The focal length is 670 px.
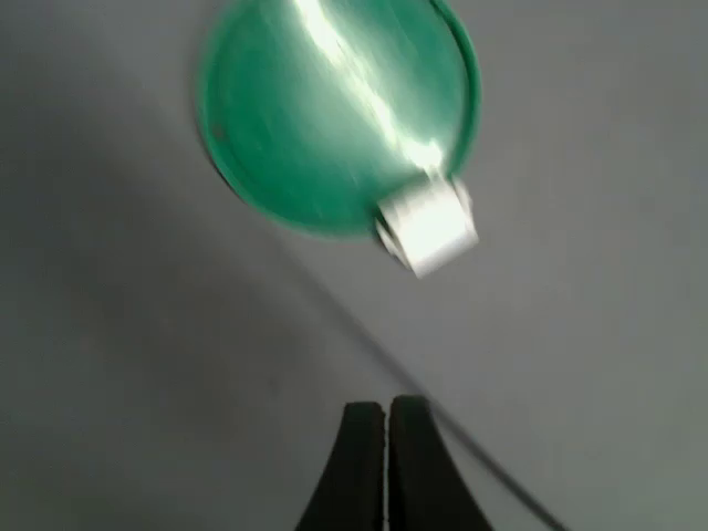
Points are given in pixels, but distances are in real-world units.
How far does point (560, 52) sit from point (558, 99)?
0.015m

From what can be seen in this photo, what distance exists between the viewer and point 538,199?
0.766 ft

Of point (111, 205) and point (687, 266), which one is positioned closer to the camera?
point (111, 205)

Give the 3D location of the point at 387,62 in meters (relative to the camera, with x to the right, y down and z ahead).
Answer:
(0.010, -0.064, 0.212)

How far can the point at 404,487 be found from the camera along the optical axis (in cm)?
8.8

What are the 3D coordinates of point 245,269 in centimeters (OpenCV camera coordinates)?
(-3.6, 0.1, 22.1)

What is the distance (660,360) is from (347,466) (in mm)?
201

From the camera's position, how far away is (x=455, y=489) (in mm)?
87

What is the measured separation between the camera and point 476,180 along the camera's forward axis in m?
0.228

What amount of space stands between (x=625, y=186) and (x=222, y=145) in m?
0.139

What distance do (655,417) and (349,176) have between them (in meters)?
0.153

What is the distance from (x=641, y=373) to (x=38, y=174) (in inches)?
8.67

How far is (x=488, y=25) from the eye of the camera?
0.218m

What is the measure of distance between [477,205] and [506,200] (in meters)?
0.010

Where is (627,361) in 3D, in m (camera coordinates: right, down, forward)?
(0.102, 0.035, 0.253)

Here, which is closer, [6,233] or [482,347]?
[6,233]

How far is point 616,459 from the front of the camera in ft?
0.860

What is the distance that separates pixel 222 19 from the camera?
202 millimetres

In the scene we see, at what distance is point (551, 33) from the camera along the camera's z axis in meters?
0.222

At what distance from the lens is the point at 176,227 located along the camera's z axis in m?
0.215
